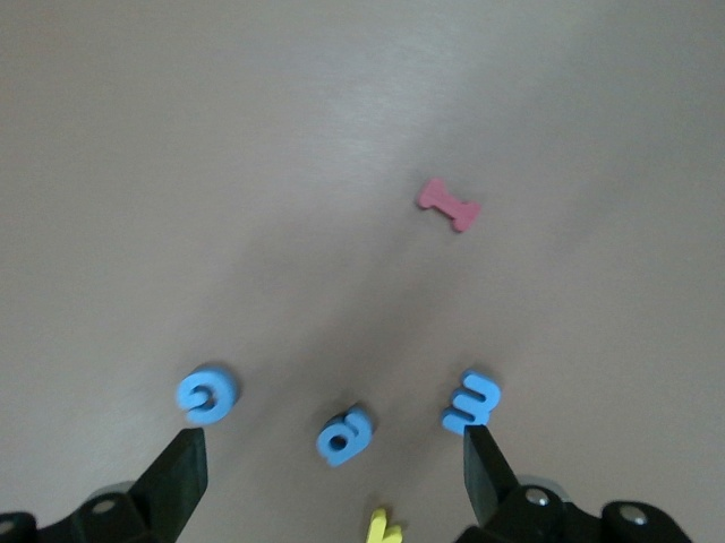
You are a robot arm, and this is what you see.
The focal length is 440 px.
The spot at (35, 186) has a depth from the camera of 23.9 cm.
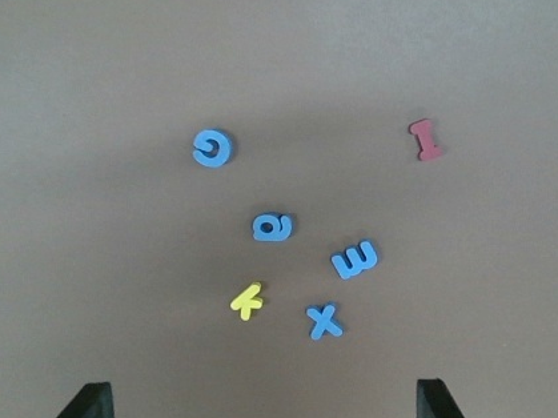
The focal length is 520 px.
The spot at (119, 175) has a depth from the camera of 46.3 cm.
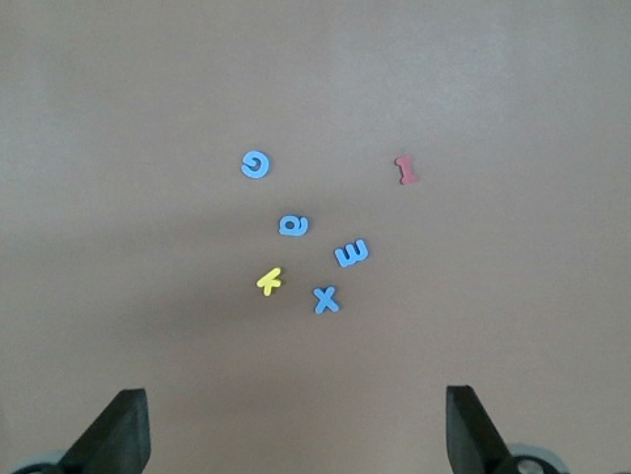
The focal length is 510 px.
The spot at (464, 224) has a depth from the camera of 60.1 cm.
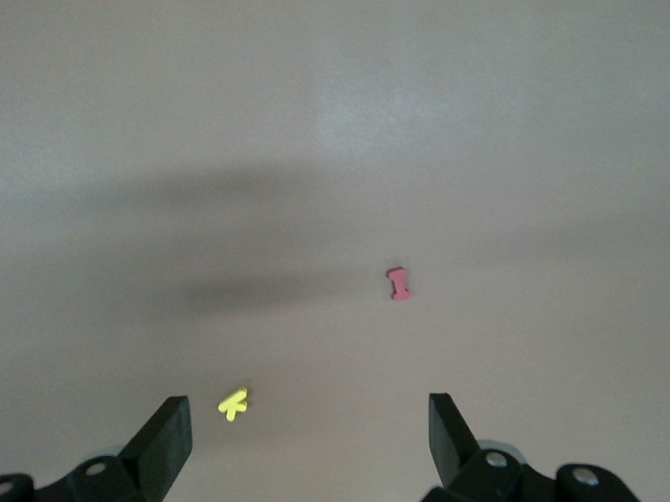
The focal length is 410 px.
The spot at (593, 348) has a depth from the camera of 43.6 cm.
